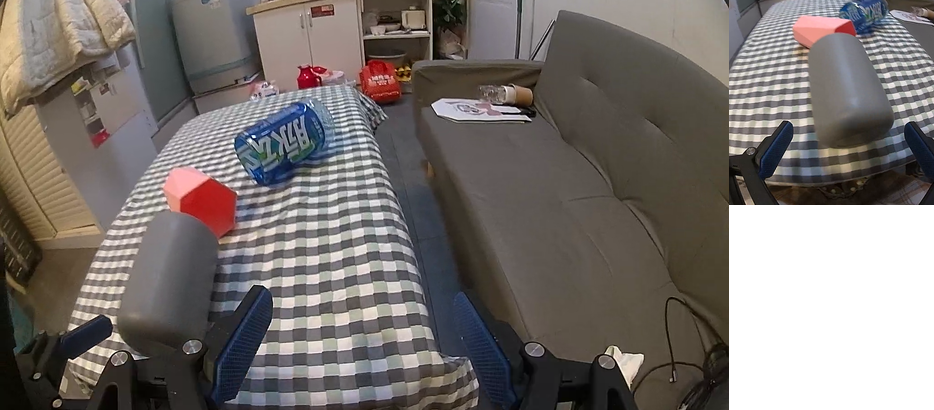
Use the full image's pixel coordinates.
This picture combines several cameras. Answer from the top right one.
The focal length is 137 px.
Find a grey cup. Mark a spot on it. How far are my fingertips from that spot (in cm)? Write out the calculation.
Where the fingertips would meet: at (848, 118), depth ≈ 13.1 cm
Grey cup: at (847, 87), depth ≈ 10.1 cm
Ahead = object depth - fingertip depth = 10.1 - 13.1 = -3.0 cm
Right of the fingertips ≈ -0.1 cm
Down from the fingertips ≈ -3.2 cm
Total distance = √(ahead² + right² + down²) = √((-3.0)² + (-0.1)² + (-3.2)²) = 4.4 cm
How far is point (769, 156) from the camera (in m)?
0.065
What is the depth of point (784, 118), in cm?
14.9
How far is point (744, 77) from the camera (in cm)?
18.5
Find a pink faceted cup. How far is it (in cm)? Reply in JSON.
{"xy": [824, 30], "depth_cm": 17.2}
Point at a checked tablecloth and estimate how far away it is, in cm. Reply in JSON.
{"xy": [765, 73], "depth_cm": 19.2}
